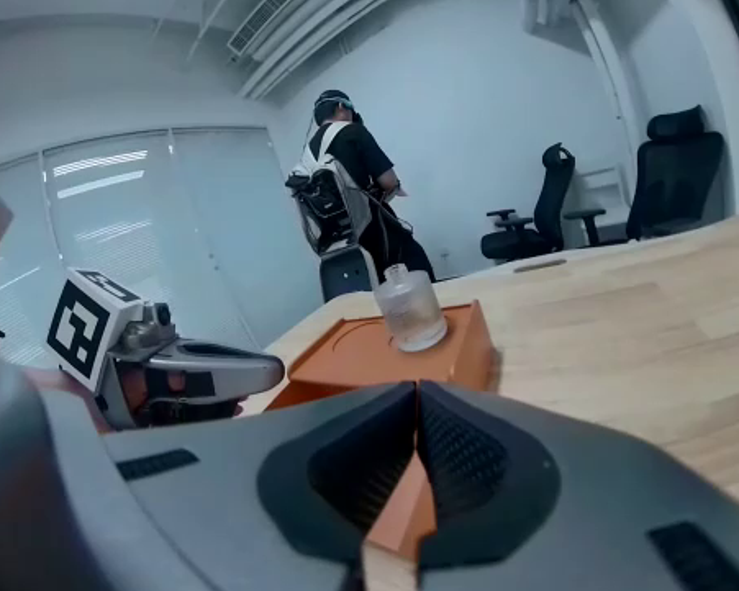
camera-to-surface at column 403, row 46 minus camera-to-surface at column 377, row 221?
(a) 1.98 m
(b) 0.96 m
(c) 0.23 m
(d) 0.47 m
d
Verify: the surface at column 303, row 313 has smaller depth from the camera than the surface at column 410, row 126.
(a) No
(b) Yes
a
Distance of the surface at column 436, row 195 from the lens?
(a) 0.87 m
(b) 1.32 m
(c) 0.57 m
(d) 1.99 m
d
